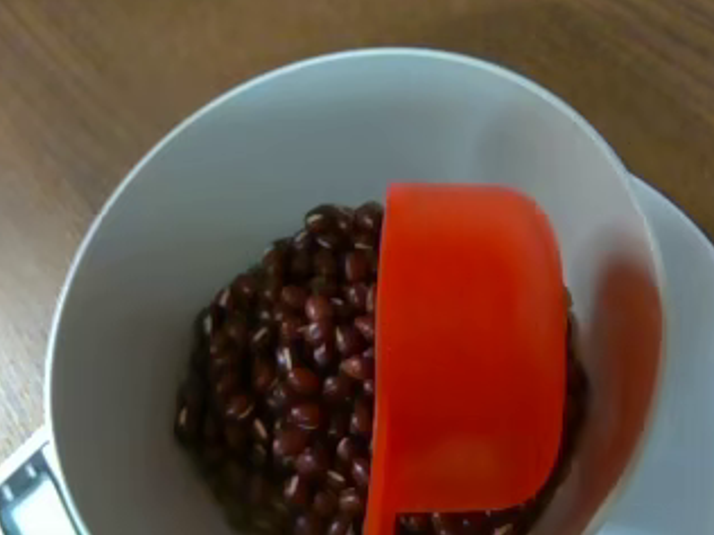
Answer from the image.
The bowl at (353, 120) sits 0.17 m from the camera.
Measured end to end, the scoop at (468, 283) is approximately 0.05 m.
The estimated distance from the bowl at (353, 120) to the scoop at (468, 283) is 0.08 m.
